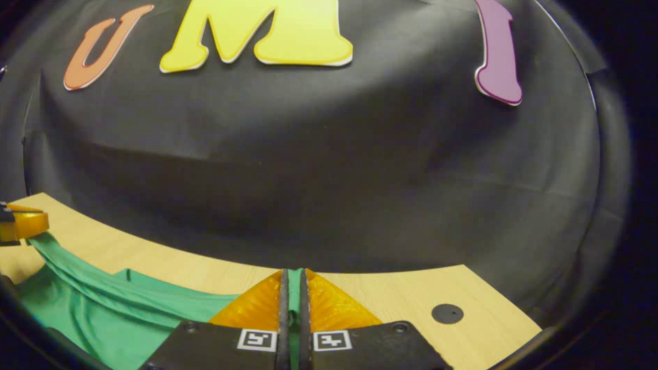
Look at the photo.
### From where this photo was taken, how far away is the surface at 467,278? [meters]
Approximately 0.334 meters.

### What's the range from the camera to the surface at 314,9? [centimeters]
I'd say 24.1 centimeters.

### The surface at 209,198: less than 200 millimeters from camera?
nope

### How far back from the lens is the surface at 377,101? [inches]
Looks like 11.0 inches.

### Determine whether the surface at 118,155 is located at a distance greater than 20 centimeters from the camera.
yep

